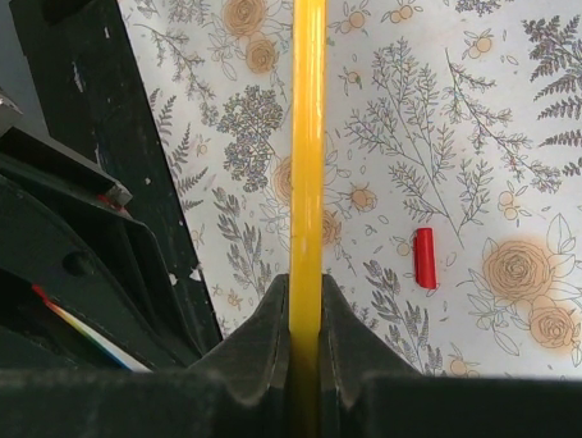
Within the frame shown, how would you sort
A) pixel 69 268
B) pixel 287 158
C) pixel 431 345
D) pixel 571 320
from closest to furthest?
pixel 69 268 < pixel 571 320 < pixel 431 345 < pixel 287 158

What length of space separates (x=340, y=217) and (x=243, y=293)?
104 millimetres

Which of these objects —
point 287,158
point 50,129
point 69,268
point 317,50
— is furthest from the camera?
point 50,129

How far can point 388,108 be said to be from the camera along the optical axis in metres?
0.361

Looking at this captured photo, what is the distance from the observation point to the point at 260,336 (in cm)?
9.6

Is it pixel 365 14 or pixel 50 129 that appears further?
pixel 50 129

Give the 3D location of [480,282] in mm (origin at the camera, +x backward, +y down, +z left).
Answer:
(-333, 43, -128)

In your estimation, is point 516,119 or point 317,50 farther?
point 516,119

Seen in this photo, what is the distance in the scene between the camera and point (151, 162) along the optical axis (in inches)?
17.78

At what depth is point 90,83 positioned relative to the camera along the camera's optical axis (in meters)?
0.483

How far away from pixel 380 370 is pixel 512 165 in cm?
28.6

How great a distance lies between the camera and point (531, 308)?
320mm

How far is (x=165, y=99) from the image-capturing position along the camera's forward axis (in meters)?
0.444

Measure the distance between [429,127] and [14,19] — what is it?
445 millimetres

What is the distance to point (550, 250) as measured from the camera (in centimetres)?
31.6

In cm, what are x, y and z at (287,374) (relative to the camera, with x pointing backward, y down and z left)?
(-8.0, 2.5, 0.1)

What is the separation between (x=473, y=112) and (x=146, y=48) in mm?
290

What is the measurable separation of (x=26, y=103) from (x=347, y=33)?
0.344 metres

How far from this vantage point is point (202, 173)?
42.8 cm

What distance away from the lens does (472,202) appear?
1.102ft

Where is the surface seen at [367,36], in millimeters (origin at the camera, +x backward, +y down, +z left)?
(-367, -134, -57)

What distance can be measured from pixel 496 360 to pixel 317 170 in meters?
0.277

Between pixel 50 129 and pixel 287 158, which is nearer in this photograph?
pixel 287 158
